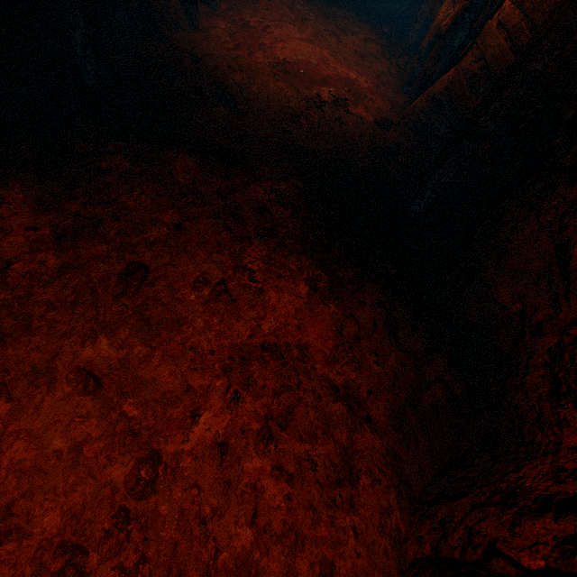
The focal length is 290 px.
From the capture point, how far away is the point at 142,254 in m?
2.42

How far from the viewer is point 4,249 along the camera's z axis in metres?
2.16

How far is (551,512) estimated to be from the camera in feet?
4.99

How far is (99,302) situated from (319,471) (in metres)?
2.00

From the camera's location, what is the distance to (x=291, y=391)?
2201mm

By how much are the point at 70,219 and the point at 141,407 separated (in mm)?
1709

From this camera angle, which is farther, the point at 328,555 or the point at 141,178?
the point at 141,178

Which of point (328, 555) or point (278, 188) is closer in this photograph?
point (328, 555)

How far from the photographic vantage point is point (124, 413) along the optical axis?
191 centimetres

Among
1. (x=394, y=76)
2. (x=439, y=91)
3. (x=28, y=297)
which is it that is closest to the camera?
(x=28, y=297)

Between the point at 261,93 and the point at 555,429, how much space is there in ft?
16.5

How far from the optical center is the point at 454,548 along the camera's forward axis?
167cm

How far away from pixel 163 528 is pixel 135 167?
2.88 metres

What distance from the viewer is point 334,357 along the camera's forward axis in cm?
242

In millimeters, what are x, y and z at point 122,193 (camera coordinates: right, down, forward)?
(-1513, -865, 2625)

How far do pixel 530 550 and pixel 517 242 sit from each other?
7.34ft

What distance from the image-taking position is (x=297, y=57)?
515 cm

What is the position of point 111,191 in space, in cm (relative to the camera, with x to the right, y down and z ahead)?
(-160, -88, 261)

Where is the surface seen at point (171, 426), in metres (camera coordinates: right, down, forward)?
(-0.77, 0.92, 1.92)

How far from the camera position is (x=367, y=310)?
8.91 feet

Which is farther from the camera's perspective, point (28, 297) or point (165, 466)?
point (28, 297)

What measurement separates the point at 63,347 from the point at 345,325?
2087 mm

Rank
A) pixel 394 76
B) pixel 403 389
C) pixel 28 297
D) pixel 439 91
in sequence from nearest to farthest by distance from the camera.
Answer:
pixel 28 297 → pixel 403 389 → pixel 439 91 → pixel 394 76
